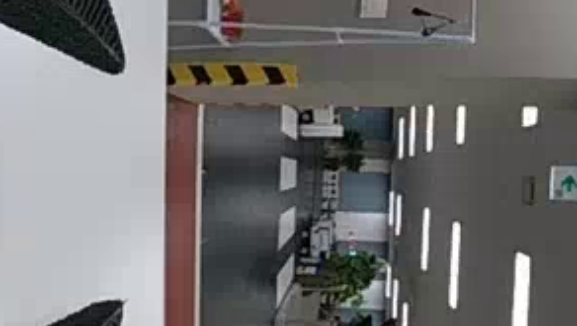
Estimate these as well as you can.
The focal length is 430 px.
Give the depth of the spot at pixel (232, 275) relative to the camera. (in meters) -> roughly 4.186 meters
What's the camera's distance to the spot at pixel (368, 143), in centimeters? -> roughly 1247.3 centimeters
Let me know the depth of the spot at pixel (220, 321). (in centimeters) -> roughly 381.2 centimeters
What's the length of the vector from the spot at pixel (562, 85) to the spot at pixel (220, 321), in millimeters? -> roughly 3181 millimeters
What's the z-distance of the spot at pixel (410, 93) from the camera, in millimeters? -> roughly 2385 millimeters
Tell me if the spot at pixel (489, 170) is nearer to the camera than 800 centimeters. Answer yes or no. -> yes
